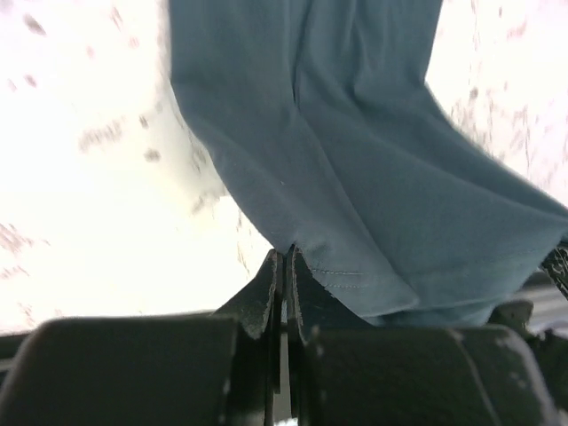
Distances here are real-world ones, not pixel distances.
the point at [460, 57] to the point at [146, 347] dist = 415 mm
the point at [66, 306] camera depth = 268 mm
3D dist the point at [552, 127] to the point at [532, 321] = 302 mm
